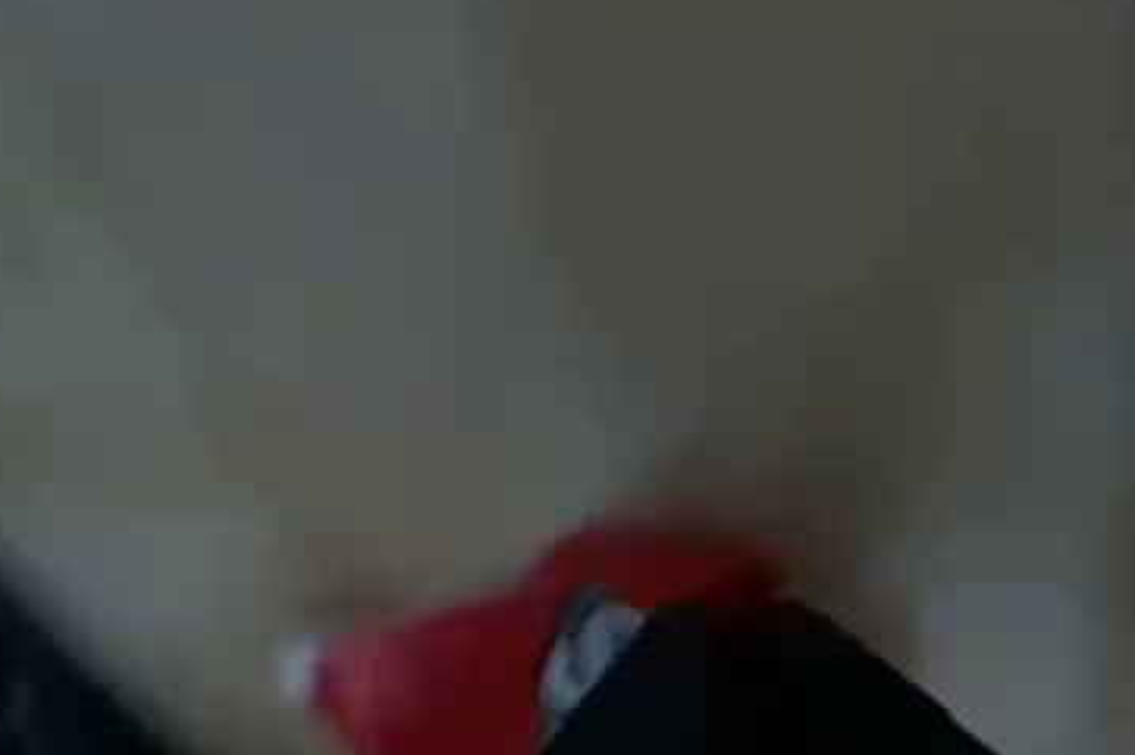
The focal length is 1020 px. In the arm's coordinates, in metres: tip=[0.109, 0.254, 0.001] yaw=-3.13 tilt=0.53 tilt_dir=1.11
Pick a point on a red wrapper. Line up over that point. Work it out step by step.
Red wrapper: pixel (496, 678)
Where the gripper would land: (716, 619)
Error right in the image ≈ -0.023 m
Error up in the image ≈ -0.012 m
Image right, in the arm's axes = (cos(yaw), sin(yaw)) = (cos(-3.13), sin(-3.13)) = (-1.000, -0.012)
Image up, in the arm's axes = (-sin(yaw), cos(yaw)) = (0.012, -1.000)
Move = error right × image right + error up × image up = -0.023 × (-1.000, -0.012) + (-0.012) × (0.012, -1.000) = (0.023, 0.012) m
Target = tip + move = (0.109, 0.254) + (0.023, 0.012) = (0.132, 0.266) m
Length of the move = √(0.023² + 0.012²) = 0.026 m
Lined up already (within 0.02 m)? 0.026 ≥ 0.02, so no
